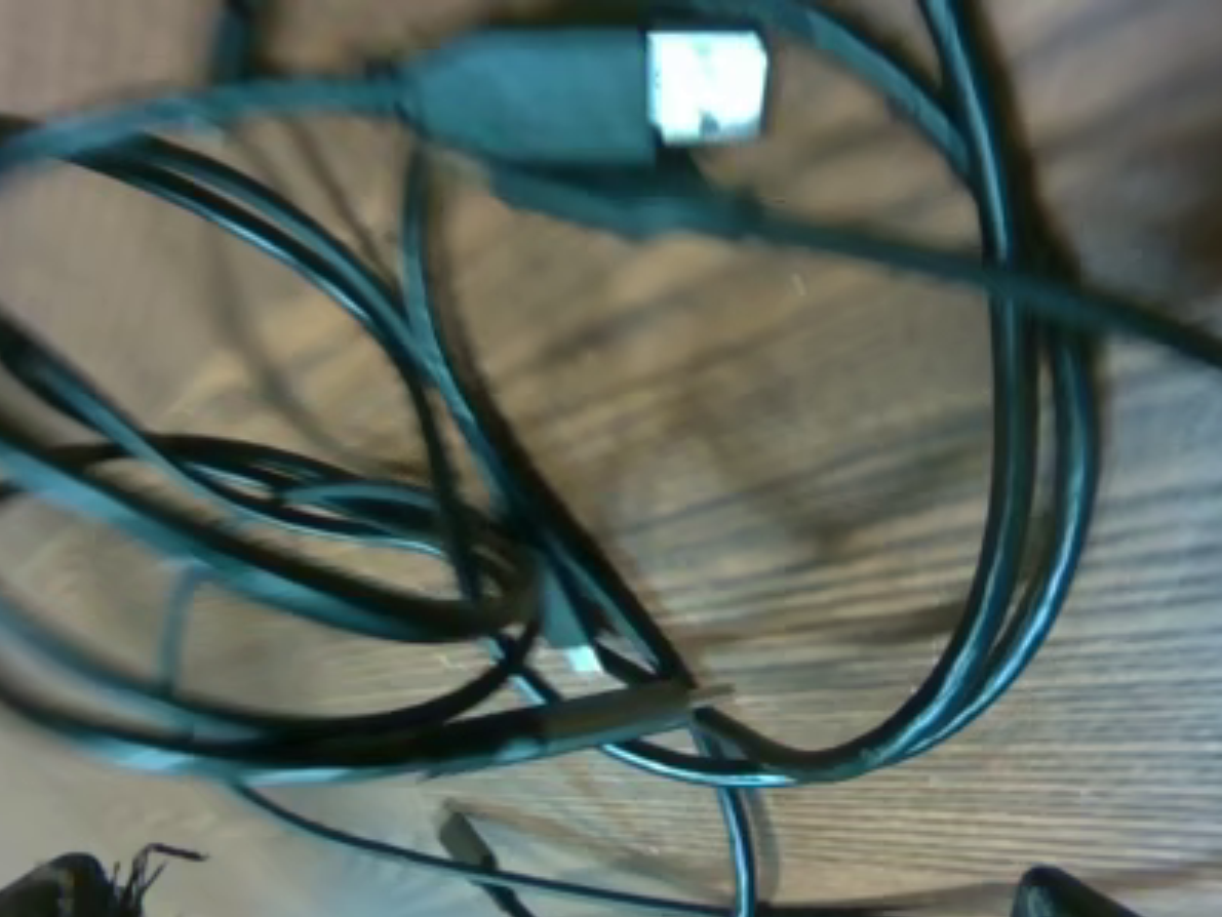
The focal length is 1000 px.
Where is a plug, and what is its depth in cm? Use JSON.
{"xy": [570, 93], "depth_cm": 11.8}
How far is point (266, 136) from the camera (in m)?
0.180
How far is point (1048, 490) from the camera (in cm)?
12.9
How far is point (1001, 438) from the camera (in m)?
0.128
